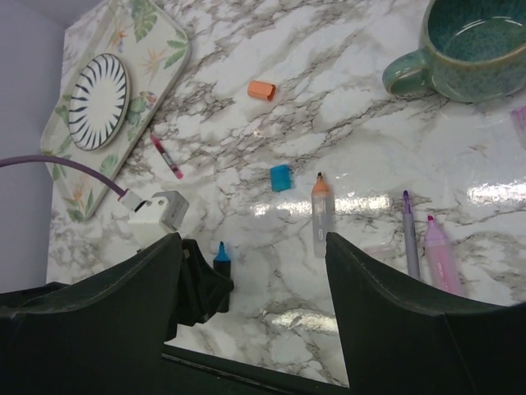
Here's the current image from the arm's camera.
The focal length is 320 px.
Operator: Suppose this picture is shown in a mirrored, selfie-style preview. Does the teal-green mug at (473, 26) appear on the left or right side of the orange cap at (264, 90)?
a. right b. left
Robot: b.
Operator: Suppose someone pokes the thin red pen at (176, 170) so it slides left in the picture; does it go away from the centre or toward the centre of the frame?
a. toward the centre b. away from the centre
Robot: b.
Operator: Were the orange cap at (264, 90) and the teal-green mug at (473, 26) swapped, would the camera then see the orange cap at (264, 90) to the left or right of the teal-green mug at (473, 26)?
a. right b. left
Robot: a.
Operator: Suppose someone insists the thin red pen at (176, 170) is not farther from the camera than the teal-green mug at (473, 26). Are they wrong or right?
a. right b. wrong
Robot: b.
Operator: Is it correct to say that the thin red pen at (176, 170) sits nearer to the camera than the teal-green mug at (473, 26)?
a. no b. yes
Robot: a.
